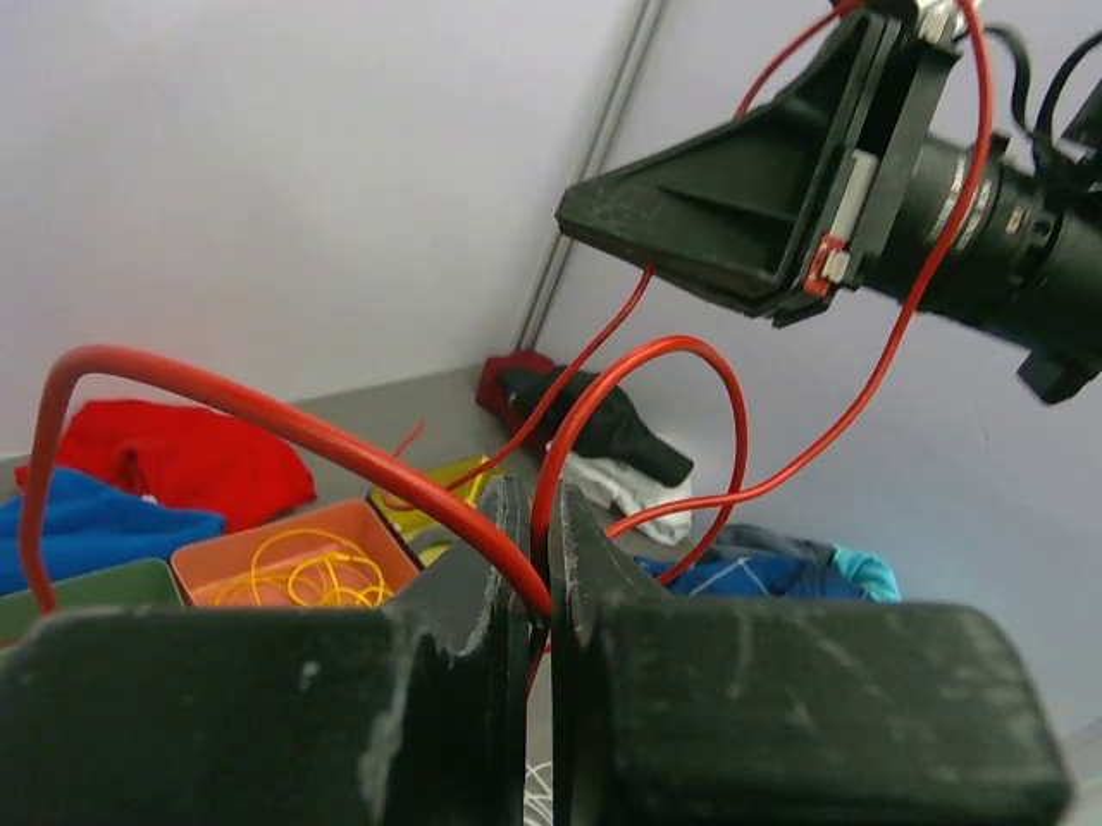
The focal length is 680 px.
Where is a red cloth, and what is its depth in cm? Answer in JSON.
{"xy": [193, 456], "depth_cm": 64.0}
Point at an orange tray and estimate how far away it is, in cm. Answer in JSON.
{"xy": [212, 567], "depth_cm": 58.7}
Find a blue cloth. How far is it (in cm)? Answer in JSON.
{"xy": [97, 529], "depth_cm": 55.5}
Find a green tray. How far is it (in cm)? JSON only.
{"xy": [135, 584], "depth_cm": 54.0}
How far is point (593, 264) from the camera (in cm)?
98.0
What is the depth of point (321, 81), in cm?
62.5
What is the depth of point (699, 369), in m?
0.899
